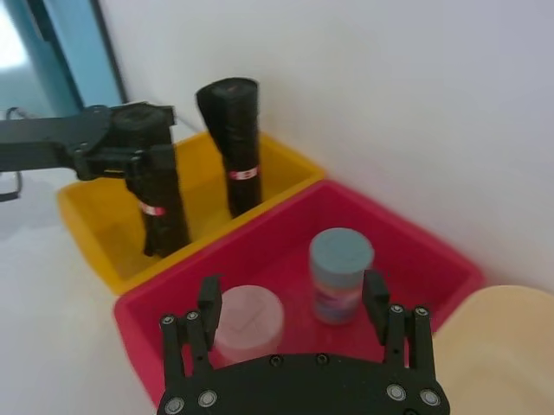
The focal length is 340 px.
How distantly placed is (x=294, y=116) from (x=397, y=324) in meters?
0.297

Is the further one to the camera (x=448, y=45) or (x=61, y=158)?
(x=61, y=158)

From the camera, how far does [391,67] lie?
10.83 inches

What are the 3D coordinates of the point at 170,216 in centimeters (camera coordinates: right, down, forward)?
(-10.6, 0.9, 33.8)

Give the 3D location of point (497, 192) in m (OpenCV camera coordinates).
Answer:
(0.165, -0.011, 0.254)

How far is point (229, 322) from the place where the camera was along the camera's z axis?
0.228 m

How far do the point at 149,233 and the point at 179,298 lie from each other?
0.091 meters

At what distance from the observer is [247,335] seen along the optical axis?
221mm

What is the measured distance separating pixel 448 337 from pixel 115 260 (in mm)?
333

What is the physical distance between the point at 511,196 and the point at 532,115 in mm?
61

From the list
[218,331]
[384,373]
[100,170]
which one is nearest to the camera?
[384,373]

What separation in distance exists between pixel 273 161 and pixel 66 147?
232mm

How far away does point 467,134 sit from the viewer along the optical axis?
252 mm

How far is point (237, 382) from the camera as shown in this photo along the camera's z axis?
103mm

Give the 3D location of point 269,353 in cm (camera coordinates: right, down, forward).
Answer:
(-0.5, 9.7, 22.6)

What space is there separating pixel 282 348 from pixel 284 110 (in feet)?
0.860

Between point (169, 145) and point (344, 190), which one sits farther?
point (344, 190)

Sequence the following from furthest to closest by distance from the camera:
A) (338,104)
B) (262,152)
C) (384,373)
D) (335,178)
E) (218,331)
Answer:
1. (262,152)
2. (335,178)
3. (338,104)
4. (218,331)
5. (384,373)

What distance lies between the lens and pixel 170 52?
559 mm

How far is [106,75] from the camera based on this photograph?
0.801 metres

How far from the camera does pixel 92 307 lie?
33.6 cm

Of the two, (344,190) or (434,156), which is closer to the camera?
(434,156)

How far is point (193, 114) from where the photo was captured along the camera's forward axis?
0.597 metres
